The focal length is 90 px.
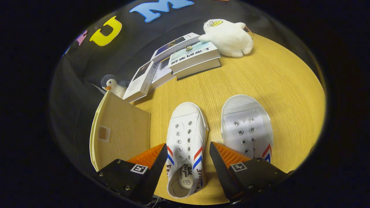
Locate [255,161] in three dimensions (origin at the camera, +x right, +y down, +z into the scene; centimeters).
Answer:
(7.0, 6.4, 6.3)

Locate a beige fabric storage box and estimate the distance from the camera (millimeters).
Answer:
(123, 133), 192 millimeters

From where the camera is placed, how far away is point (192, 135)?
0.523ft

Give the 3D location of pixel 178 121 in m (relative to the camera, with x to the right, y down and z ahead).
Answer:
(-0.019, 0.032, 0.189)

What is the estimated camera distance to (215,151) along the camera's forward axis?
120 millimetres

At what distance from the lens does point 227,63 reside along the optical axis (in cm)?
25.3

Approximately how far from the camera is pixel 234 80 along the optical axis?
218mm

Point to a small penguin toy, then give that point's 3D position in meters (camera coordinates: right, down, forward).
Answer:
[111,85], at (-0.403, -0.135, 0.368)

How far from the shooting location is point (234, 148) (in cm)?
12.0

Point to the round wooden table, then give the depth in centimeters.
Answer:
(260, 78), 18.0 centimeters

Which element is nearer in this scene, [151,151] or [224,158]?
[224,158]

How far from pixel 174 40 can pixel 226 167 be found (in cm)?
58.7

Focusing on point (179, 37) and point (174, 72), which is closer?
point (174, 72)

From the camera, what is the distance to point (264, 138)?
0.337ft

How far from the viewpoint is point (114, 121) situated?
0.592 feet

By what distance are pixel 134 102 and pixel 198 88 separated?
1.151 ft

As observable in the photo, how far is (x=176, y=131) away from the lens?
7.09 inches

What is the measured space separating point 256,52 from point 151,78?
450 millimetres

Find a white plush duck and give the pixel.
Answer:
(228, 36)

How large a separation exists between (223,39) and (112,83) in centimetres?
54.1

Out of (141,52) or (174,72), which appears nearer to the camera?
(174,72)
